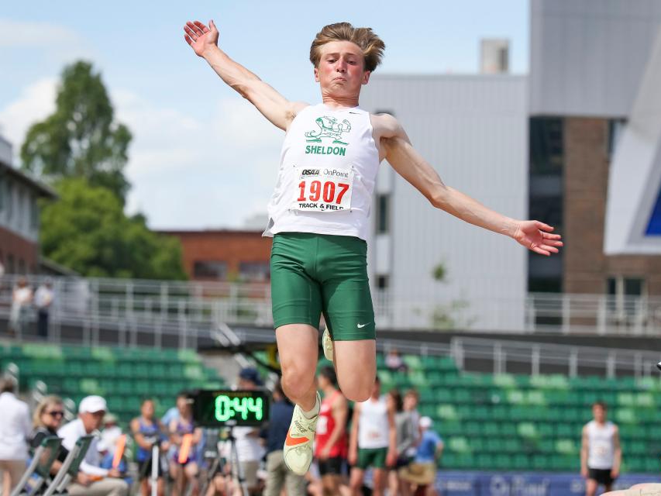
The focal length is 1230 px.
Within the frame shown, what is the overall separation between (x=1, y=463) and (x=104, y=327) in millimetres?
16933

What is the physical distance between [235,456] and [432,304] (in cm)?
2366

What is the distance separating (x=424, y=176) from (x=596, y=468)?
36.1 ft

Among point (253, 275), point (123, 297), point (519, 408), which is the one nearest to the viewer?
point (519, 408)

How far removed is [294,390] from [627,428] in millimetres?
19487

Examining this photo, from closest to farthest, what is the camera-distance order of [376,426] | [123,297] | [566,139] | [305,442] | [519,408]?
[305,442], [376,426], [519,408], [123,297], [566,139]

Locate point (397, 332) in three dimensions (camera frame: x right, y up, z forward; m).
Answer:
(1.69, -2.10, 30.89)

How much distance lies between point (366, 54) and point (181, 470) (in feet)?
24.0

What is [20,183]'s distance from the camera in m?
49.5

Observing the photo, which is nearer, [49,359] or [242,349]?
[242,349]

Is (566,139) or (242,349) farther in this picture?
(566,139)

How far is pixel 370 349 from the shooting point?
6201mm

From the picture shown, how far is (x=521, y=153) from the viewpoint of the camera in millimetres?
38759

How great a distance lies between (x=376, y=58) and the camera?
6490mm

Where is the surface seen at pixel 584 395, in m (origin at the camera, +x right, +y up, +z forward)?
(5.33, -3.09, 25.90)

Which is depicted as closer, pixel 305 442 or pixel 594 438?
pixel 305 442

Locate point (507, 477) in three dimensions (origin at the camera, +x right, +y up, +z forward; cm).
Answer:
(286, -370, 1996)

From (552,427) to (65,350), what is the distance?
406 inches

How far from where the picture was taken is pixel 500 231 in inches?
251

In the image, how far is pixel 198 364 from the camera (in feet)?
84.6

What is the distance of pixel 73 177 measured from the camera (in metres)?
67.3

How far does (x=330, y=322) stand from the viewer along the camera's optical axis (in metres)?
6.25

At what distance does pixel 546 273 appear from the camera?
40141mm
